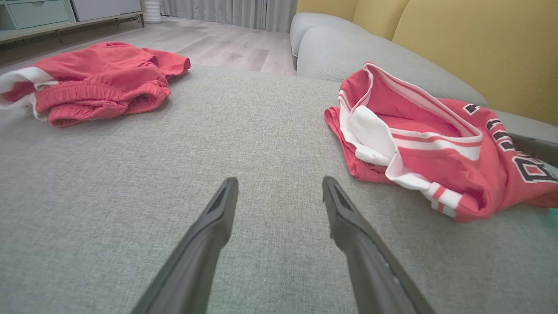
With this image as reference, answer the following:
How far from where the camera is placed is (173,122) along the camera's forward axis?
0.738 ft

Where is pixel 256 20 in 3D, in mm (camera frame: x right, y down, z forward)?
(-347, -2175, 3127)

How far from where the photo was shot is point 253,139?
218 millimetres

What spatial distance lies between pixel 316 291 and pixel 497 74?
37.17 inches

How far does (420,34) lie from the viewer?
1.10m

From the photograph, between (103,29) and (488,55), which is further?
(103,29)

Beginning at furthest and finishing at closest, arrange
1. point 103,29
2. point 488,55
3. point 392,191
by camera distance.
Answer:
1. point 103,29
2. point 488,55
3. point 392,191

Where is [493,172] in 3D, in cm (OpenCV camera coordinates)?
(16.8, 0.4, 16.1)

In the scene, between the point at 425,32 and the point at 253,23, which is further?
the point at 253,23

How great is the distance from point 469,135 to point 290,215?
0.18 m

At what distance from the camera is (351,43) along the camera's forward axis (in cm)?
86.5

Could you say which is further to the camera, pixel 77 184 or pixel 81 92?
pixel 81 92

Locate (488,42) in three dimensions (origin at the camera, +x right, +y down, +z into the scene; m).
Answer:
(0.728, -0.435, 0.699)

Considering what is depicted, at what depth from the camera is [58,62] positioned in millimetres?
208

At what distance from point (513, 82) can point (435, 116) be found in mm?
699

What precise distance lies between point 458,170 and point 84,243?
0.786 feet

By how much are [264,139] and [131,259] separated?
14.5 centimetres

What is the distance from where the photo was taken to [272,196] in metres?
0.17

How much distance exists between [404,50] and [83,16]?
229.5cm

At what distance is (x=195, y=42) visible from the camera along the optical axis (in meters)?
2.06

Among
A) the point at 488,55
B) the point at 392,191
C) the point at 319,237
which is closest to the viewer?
the point at 319,237

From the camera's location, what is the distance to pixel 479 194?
0.390 ft

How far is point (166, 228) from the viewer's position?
0.469 feet
